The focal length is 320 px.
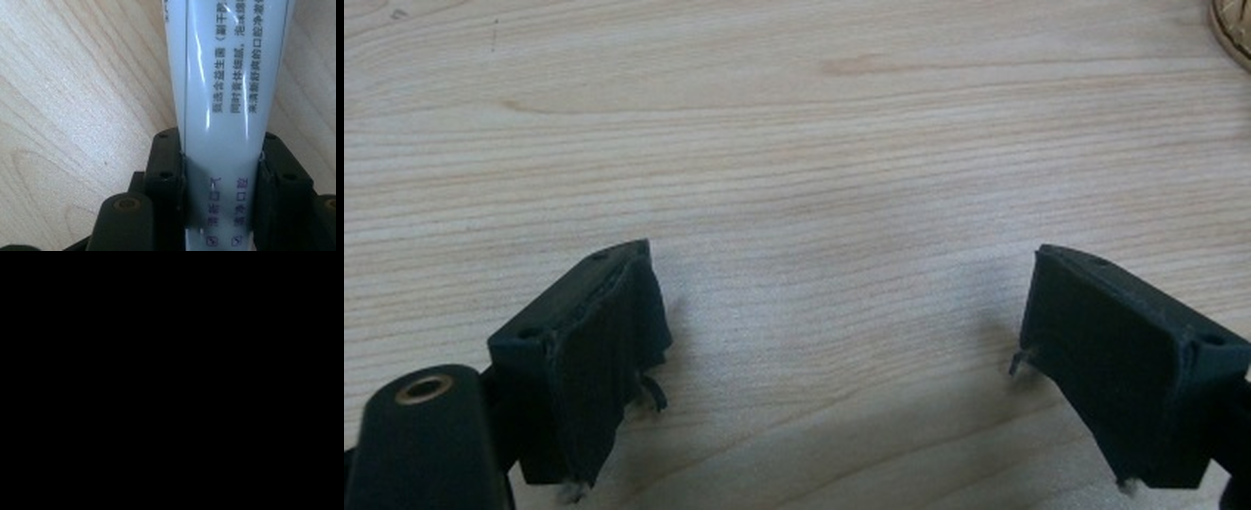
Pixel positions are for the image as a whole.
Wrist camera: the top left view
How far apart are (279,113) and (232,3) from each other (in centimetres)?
6.1

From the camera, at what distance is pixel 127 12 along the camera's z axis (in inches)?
4.53

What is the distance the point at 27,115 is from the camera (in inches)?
4.84

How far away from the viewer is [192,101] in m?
0.078

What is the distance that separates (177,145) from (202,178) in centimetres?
1.3

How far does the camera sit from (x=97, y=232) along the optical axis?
0.062 m

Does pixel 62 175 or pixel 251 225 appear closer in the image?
pixel 251 225

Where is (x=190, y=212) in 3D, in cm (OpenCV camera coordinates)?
(0.6, 2.4, 8.7)

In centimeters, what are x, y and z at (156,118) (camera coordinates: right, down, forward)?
(-0.4, -0.3, 12.2)

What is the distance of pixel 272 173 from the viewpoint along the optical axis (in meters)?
0.078

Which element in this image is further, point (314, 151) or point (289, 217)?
point (314, 151)

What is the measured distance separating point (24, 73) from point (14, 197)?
0.049m

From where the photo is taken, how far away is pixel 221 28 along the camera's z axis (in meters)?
0.071

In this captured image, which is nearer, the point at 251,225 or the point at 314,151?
the point at 251,225

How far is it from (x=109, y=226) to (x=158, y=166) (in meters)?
0.022

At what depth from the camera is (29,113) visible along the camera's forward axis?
0.123m

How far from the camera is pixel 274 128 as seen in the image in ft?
0.396
